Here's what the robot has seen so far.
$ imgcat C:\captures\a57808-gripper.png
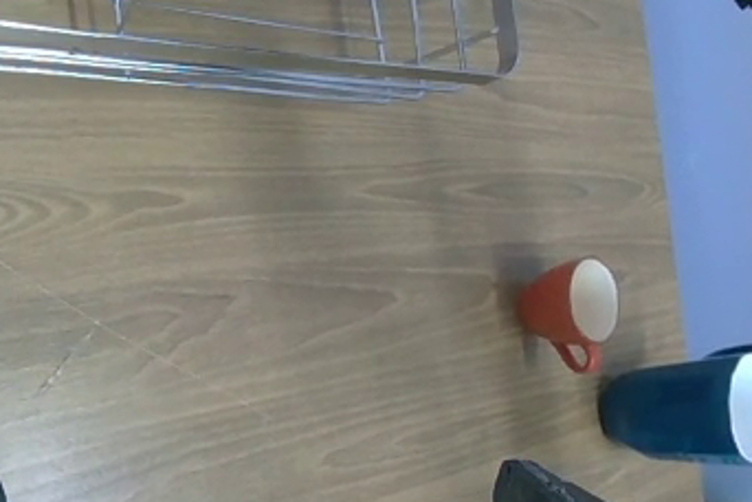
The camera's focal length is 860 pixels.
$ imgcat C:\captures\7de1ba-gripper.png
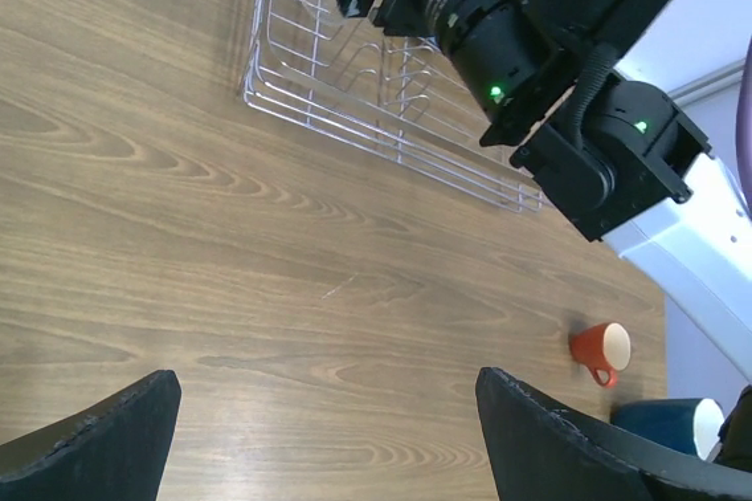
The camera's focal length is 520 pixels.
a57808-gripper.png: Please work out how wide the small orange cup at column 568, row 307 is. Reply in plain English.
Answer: Roughly 67 millimeters.
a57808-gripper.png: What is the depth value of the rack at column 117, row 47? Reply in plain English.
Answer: Estimated at 458 millimeters.
